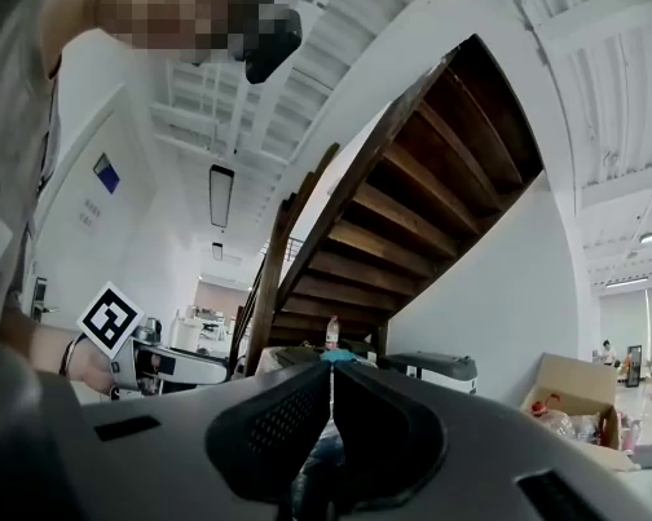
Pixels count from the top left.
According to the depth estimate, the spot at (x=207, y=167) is 1.8 m from the camera.
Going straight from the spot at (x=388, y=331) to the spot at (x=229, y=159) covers 2.2 m.
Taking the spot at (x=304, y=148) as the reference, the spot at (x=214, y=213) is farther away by 0.9 m.
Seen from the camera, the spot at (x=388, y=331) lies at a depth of 2.1 m.
